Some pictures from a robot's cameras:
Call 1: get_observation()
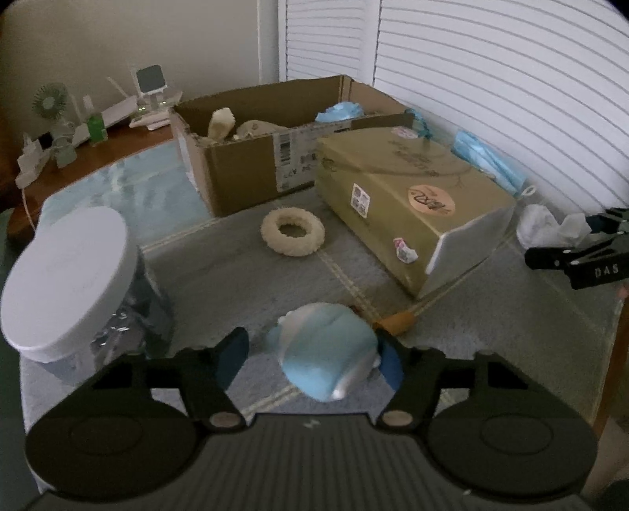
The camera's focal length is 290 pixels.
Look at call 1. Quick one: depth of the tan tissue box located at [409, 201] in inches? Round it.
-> 6 in
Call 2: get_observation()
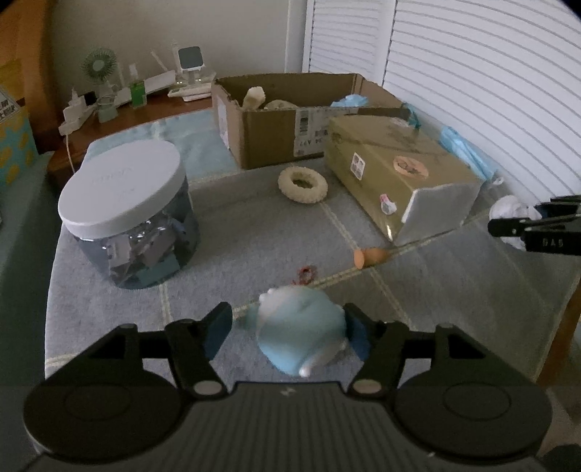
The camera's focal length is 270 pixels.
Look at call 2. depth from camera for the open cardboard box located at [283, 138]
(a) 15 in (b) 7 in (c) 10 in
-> c
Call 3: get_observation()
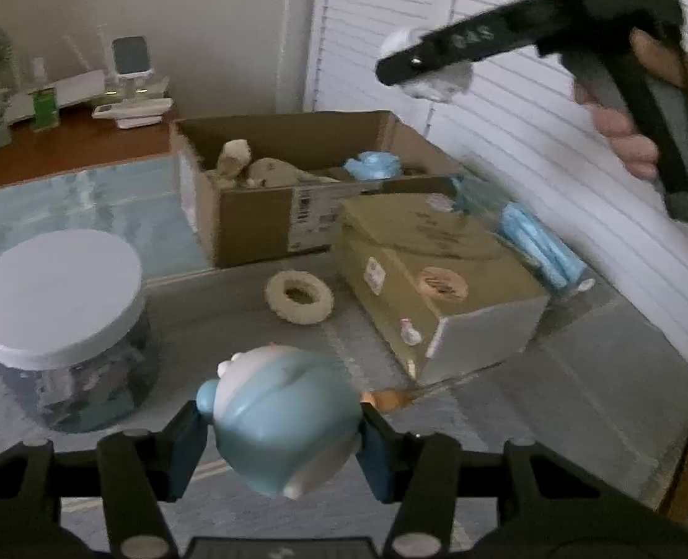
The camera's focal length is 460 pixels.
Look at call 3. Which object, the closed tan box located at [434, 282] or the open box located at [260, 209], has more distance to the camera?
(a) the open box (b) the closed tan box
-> a
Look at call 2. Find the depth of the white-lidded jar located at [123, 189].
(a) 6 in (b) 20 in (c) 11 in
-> a
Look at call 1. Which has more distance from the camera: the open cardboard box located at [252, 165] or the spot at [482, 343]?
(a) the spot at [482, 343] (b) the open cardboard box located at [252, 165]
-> b
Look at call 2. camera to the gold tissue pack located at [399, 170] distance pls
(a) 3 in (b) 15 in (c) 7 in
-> c
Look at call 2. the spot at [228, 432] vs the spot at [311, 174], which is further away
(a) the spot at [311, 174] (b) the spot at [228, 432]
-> a
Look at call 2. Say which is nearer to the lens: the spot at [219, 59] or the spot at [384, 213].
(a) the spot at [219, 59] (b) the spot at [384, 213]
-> b
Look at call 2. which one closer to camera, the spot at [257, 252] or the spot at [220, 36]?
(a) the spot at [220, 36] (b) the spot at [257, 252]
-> b
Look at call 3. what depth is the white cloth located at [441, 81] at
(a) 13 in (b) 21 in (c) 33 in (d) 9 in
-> d
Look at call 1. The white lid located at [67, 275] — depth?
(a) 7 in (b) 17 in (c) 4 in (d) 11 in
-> c
